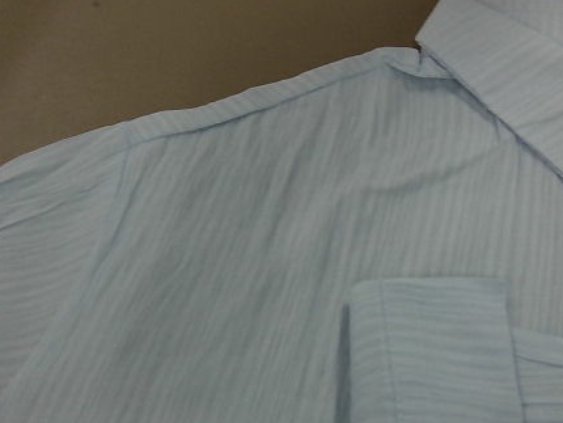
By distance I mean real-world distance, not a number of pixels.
* **measured distance point 203,322 to point 431,345:** 9.5 cm
* **point 405,22 minus point 431,345 depth:** 8.9 cm
* **camera range to point 252,121:** 30.9 cm
* **point 557,284 distance from viewpoint:** 23.4 cm
* **depth to point 203,322:** 25.9 cm
* **point 546,159 observed depth:** 26.0 cm
* **point 204,39 camera distance:** 34.6 cm
* **d(point 204,39, point 546,159):** 19.5 cm
